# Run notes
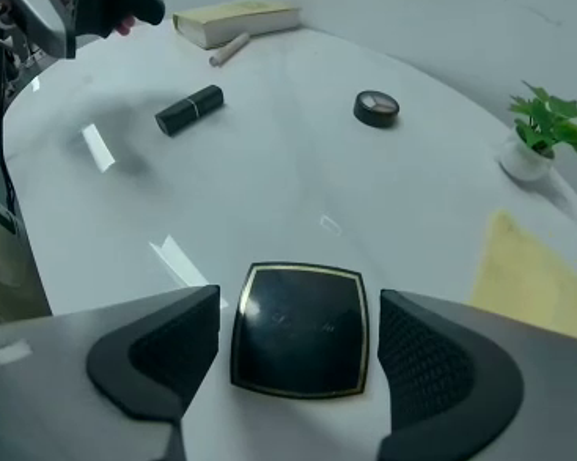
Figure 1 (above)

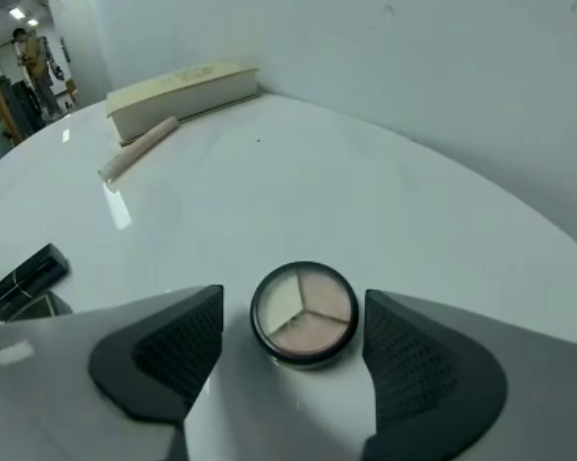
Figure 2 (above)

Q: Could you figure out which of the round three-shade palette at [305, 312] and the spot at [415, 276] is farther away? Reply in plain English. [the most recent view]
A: The spot at [415, 276] is deeper.
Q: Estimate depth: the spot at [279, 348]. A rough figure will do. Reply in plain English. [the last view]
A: Looks like 98 millimetres.
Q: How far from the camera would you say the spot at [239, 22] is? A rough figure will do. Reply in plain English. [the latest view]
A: I'd say 282 millimetres.
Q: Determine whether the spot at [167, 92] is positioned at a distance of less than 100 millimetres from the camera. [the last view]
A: Nope
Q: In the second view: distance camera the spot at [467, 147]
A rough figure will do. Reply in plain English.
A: Close to 182 millimetres.
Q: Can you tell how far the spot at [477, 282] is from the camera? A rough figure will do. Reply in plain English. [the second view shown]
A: Depth: 119 millimetres.
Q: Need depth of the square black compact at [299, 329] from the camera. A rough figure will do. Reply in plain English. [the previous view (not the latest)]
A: It's roughly 120 millimetres from the lens.
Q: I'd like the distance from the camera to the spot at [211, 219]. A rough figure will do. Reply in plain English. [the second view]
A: About 170 millimetres.
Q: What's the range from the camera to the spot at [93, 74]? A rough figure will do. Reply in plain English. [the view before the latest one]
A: Around 284 millimetres.
